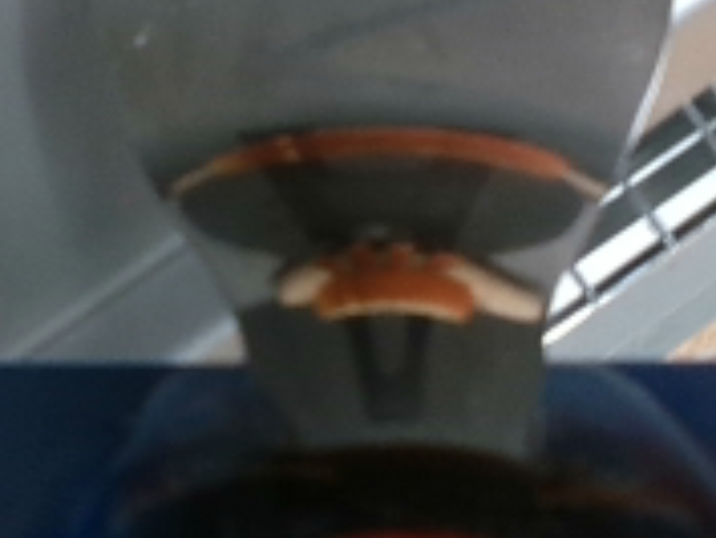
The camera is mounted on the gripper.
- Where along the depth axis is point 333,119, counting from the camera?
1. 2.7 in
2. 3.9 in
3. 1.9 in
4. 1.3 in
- 2
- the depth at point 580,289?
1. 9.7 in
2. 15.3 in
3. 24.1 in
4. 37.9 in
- 1
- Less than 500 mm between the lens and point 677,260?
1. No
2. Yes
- 2
